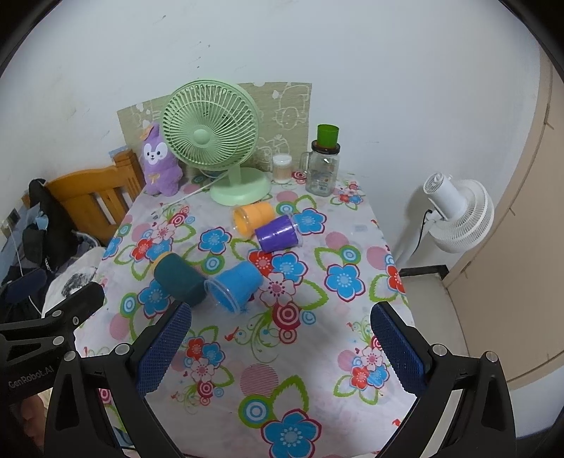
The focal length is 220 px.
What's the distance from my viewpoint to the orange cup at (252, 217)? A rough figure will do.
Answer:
About 44 centimetres.
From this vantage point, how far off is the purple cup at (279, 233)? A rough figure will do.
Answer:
About 41 centimetres.
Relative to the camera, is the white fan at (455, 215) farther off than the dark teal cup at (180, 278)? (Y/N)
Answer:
Y.
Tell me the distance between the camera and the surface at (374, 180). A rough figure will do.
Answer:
About 70 centimetres.
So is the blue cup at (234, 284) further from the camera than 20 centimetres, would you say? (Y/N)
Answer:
Y.
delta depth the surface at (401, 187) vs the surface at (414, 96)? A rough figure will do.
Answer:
About 26 centimetres.
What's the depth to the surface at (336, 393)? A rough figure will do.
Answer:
About 26 centimetres.
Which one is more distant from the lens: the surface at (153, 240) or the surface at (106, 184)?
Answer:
The surface at (106, 184).
